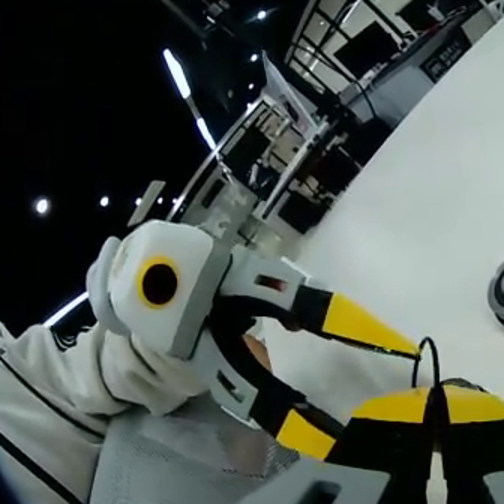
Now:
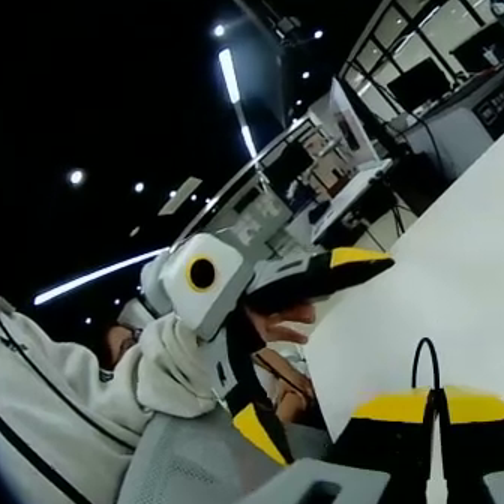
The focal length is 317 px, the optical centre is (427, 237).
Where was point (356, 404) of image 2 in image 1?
[299, 363]
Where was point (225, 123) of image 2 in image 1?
[180, 118]
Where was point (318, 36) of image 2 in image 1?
[262, 17]
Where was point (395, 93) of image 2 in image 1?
[343, 62]
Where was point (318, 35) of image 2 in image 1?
[261, 15]
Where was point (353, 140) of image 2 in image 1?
[294, 113]
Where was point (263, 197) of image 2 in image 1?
[228, 187]
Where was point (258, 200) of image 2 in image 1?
[224, 191]
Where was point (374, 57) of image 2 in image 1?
[321, 30]
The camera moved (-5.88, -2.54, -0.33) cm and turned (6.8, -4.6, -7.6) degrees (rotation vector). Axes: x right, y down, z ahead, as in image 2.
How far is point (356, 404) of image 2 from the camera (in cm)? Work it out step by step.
Match in image 1: (299, 363)
Lens distortion: too large to triangulate
Estimated depth: about 31.2 cm
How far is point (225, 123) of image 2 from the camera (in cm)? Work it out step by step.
Match in image 1: (180, 118)
Lens distortion: too large to triangulate
Estimated depth: about 372.1 cm
